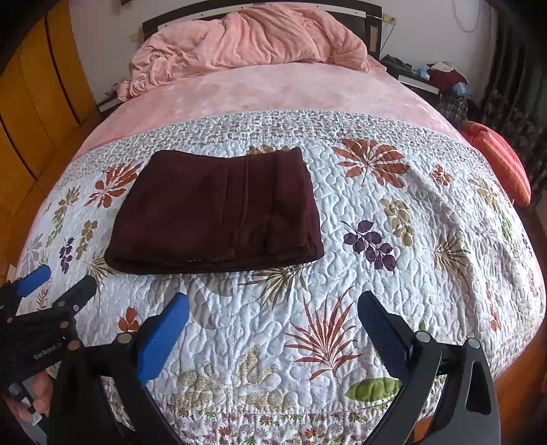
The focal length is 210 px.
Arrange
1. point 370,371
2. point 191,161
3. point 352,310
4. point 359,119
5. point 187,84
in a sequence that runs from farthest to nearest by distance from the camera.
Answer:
point 187,84 → point 359,119 → point 191,161 → point 352,310 → point 370,371

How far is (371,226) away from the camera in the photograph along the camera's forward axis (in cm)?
29.6

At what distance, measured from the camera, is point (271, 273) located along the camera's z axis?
0.267 metres

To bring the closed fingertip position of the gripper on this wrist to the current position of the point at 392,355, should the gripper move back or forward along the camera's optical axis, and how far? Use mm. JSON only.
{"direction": "back", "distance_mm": 59}

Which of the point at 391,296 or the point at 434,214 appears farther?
the point at 434,214

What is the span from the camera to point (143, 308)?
241 mm

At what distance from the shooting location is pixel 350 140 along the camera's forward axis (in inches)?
16.06

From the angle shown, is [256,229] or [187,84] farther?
[187,84]

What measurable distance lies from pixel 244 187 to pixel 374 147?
0.974 ft

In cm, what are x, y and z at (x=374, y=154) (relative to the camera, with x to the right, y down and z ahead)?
(20.6, -16.1, 37.1)

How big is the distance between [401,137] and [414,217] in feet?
0.896

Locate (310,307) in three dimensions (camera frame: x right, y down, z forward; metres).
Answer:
(0.044, 0.088, 0.238)

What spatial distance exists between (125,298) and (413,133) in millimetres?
758

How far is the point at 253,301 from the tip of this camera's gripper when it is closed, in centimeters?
13.0

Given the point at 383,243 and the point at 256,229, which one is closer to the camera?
the point at 256,229

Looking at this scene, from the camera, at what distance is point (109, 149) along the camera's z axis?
0.482m

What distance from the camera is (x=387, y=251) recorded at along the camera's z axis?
0.887 ft

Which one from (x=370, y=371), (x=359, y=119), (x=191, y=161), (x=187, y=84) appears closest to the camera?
(x=370, y=371)

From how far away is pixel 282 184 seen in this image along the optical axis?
0.860 ft

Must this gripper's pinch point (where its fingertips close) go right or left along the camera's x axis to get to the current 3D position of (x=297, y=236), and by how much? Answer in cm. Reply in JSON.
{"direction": "right", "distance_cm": 2.3}

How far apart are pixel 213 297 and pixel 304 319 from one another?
0.116 meters

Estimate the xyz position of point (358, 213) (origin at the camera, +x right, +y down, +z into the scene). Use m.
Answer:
(0.134, -0.032, 0.309)

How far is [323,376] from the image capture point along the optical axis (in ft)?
0.634

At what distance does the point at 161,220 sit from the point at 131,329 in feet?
0.536

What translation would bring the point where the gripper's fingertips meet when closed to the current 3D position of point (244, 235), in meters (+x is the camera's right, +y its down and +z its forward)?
(-0.030, -0.034, 0.080)

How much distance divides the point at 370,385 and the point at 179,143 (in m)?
0.577

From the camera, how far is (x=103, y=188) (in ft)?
1.255
